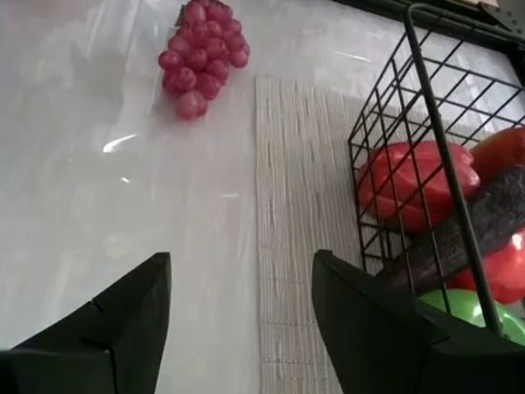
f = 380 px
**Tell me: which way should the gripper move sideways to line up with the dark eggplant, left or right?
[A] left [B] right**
[B]

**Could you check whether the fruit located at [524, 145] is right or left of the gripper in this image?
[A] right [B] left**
[A]

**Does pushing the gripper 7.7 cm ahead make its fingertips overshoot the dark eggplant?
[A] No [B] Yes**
[A]

